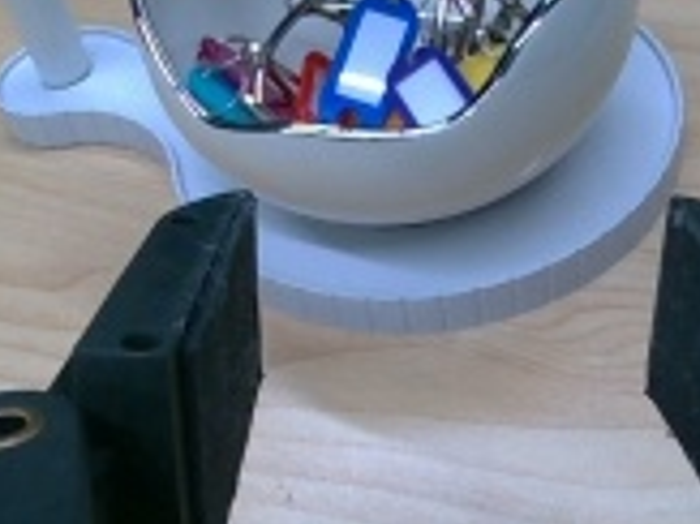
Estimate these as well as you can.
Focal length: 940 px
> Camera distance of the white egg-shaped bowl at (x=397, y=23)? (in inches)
The white egg-shaped bowl at (x=397, y=23) sits about 11.1 in away.
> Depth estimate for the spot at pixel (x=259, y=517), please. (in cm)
I'd estimate 23.4 cm.
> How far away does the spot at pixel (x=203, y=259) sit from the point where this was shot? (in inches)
Estimated at 3.5 in.
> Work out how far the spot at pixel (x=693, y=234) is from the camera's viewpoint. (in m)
Looks like 0.094 m.
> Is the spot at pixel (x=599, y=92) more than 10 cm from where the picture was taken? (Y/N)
Y.
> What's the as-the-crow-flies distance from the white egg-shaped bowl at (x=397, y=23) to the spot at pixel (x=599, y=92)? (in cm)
Best guess: 7.7 cm.
